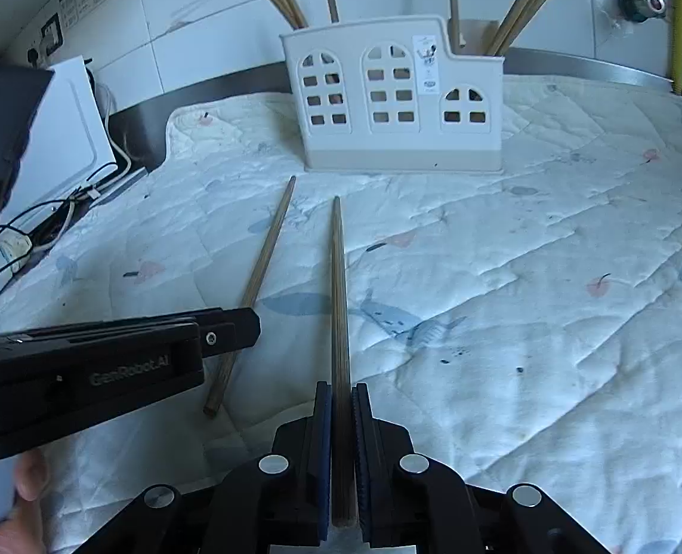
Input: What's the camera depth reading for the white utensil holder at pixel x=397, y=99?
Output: 28.5 centimeters
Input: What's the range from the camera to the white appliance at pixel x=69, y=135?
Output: 45.8 centimeters
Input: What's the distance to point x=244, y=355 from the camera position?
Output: 16.6 centimeters
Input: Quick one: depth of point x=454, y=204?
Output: 25.7 centimeters
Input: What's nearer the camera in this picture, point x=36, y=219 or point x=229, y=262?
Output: point x=229, y=262
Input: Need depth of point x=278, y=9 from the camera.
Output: 25.8 centimeters
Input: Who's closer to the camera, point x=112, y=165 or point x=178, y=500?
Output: point x=178, y=500
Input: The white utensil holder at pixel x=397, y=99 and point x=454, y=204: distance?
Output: 10.8 centimeters
